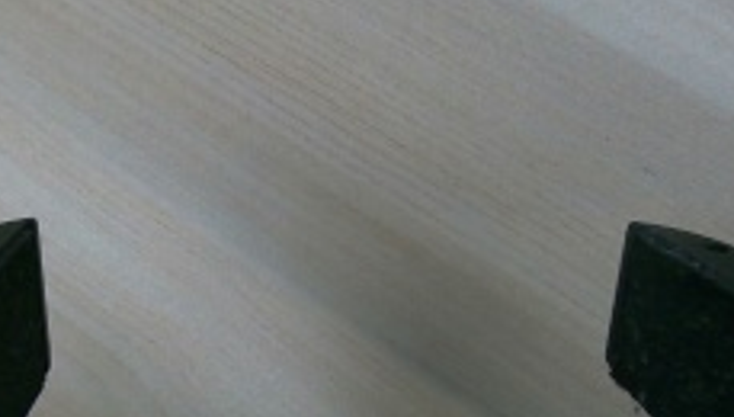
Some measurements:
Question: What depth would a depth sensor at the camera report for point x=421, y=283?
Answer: I'd estimate 6.0 inches.

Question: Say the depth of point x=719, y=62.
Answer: 5.8 inches or so.

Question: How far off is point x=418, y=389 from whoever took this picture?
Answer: About 6.0 inches.

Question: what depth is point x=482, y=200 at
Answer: It's roughly 6.0 inches from the lens.

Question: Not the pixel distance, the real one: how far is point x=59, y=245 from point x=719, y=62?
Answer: approx 5.8 inches

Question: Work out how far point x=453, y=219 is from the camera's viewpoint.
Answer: 6.0 inches from the camera.

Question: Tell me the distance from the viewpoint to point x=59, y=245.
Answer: Roughly 6.3 inches.

